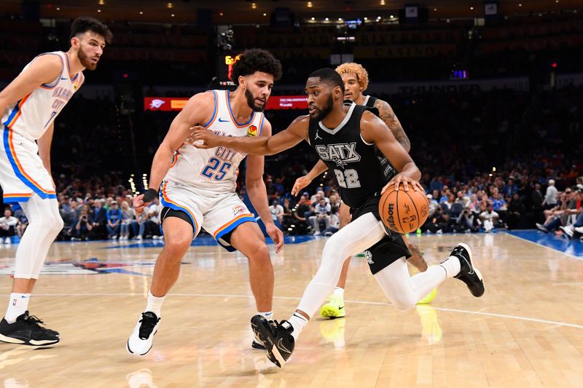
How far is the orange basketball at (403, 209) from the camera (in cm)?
392.6
